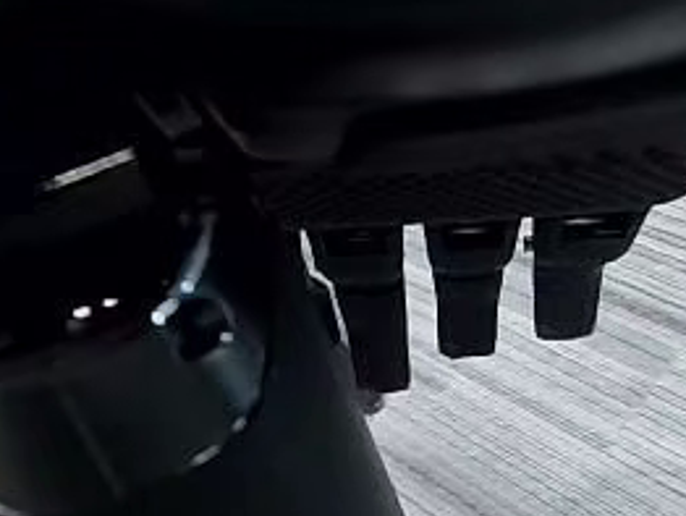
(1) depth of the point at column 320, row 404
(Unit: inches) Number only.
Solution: 2.5
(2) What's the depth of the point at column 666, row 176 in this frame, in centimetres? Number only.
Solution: 6.5
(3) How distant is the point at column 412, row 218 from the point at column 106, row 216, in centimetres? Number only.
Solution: 2.6
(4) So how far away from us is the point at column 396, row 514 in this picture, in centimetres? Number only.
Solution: 6.9
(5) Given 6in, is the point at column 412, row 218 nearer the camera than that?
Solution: yep
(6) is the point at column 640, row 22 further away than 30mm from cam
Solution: yep
